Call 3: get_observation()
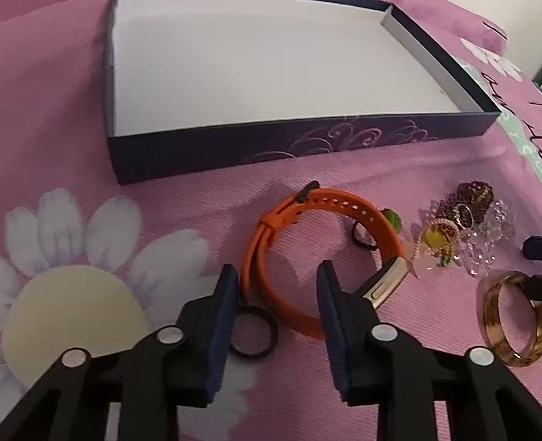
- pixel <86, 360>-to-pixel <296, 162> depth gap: 109 millimeters
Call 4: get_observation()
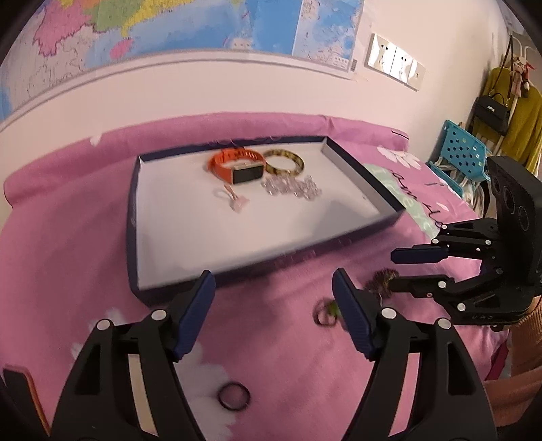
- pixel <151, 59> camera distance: 194 millimeters
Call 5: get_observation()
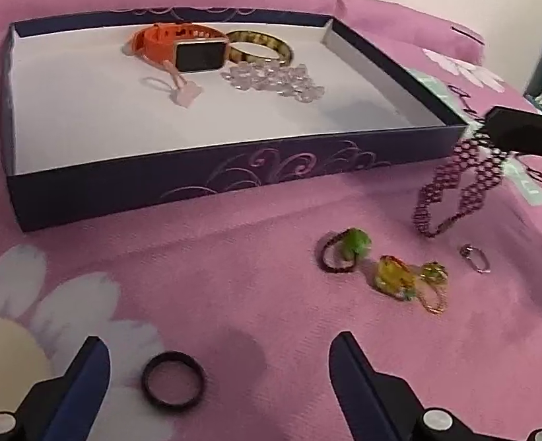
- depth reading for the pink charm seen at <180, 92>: 241 millimeters
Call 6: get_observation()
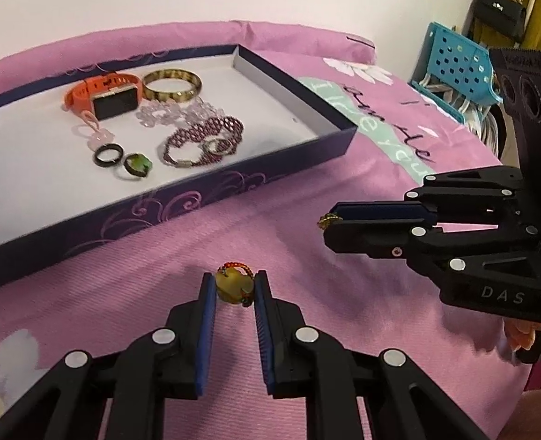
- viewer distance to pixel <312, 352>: 75 millimeters
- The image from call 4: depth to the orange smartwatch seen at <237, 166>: 230 millimeters
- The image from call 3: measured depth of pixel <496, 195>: 208 millimeters
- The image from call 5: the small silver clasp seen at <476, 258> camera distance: 220 millimeters
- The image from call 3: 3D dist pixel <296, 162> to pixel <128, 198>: 90 millimeters
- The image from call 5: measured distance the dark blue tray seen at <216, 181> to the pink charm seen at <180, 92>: 87 millimeters
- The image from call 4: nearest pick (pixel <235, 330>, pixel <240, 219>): Pixel <235, 330>
